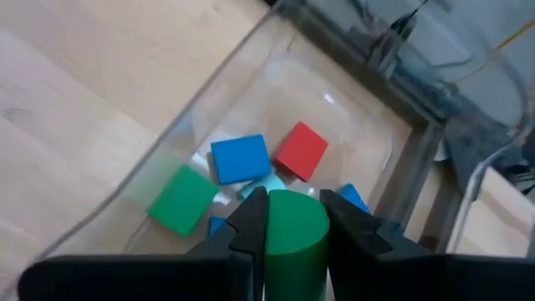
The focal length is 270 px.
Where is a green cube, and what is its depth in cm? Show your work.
Pixel: (179, 207)
Edge pixels: (165, 226), (201, 175)
Span in pixels = sqrt((201 - 165)^2 + (226 - 175)^2) = 62 px
Real span: about 3.8 cm
Depth = focal length * real span / span in pixels = 270 * 3.8 / 62 = 16.5 cm
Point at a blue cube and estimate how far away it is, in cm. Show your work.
Pixel: (242, 163)
Edge pixels: (215, 164), (267, 154)
Span in pixels = sqrt((267 - 215)^2 + (164 - 154)^2) = 53 px
Real span: about 3.9 cm
Depth = focal length * real span / span in pixels = 270 * 3.9 / 53 = 19.9 cm
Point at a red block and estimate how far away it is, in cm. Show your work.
Pixel: (302, 150)
Edge pixels: (289, 170), (314, 132)
Span in pixels = sqrt((314 - 289)^2 + (170 - 132)^2) = 45 px
Real span: about 3.6 cm
Depth = focal length * real span / span in pixels = 270 * 3.6 / 45 = 21.6 cm
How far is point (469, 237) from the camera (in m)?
0.267
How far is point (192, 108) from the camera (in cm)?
21.4
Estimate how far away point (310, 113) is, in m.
0.246
